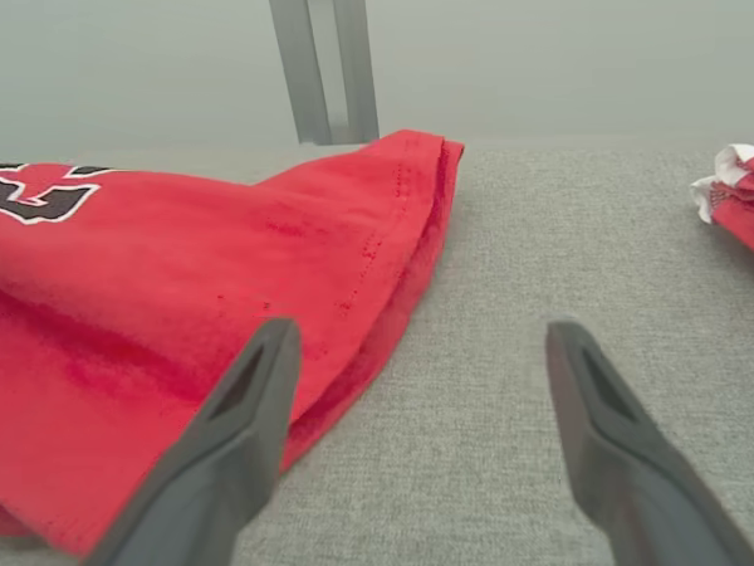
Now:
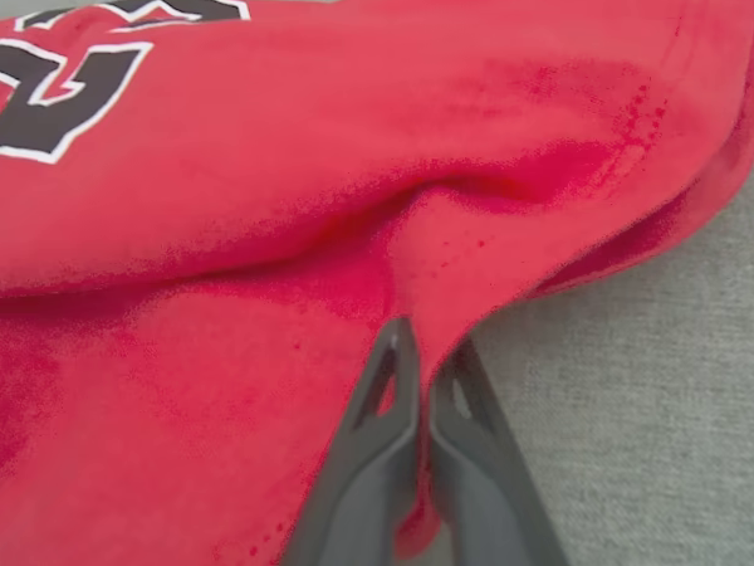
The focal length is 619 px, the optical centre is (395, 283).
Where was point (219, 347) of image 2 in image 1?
[13, 414]
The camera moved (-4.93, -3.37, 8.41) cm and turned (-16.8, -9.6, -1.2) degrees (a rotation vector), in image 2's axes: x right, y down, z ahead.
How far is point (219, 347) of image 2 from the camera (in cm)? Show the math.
Same point in image 1: (13, 414)
Lens distortion: small
Without the rotation = (13, 414) rotated by (16.8, 9.6, 1.2) degrees = (148, 221)
Disparity in y = 221 - 347 = -126 px
Pixels from centre = 221 - 283 = -62 px
Depth = (focal length * move down - pixels from centre * move ahead) / disparity = (619 * (-3.37) - (-62) * 8.41) / (-126) = (-2086.03 - (-521.42)) / (-126) = -1564.61 / (-126) = 12.4 cm
